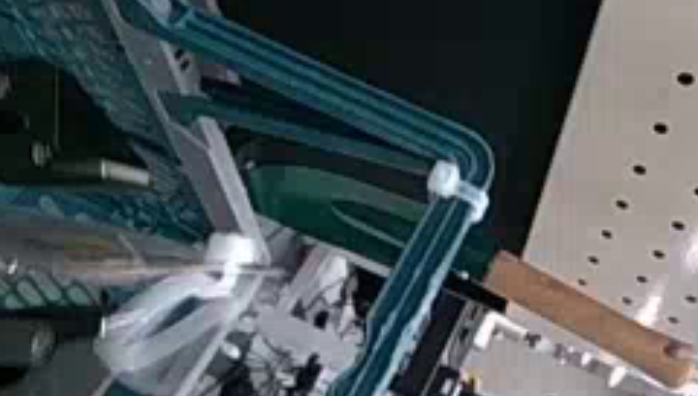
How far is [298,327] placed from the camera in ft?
8.151

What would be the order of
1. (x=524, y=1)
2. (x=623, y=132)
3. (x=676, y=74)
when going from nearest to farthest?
1. (x=676, y=74)
2. (x=623, y=132)
3. (x=524, y=1)

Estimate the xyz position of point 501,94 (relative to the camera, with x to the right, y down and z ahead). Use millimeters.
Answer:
(97, -65, 397)

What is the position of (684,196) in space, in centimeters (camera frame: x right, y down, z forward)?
(15.8, -0.1, 28.4)

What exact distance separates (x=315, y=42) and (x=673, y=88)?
0.271 meters

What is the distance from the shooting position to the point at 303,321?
2515mm

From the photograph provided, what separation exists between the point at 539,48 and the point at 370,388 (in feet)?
0.869

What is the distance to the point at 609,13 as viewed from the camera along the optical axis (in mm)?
237

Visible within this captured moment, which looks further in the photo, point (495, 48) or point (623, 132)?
point (495, 48)

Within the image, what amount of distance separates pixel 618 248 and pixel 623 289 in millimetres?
40

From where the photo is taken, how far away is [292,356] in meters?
2.439

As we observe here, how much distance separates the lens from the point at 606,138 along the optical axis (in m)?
0.283

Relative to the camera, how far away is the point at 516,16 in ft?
1.137

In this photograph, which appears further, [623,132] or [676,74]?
[623,132]

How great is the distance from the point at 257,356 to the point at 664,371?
2293mm

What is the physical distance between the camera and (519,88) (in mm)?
386

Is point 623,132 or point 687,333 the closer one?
point 623,132

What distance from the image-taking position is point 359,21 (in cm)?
42.1

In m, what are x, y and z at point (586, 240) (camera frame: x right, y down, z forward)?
(0.135, 0.024, 0.348)

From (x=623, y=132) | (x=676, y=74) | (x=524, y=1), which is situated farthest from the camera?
(x=524, y=1)

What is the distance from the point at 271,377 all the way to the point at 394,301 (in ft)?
7.447

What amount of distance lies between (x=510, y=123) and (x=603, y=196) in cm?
11.2

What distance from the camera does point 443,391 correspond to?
6.877ft
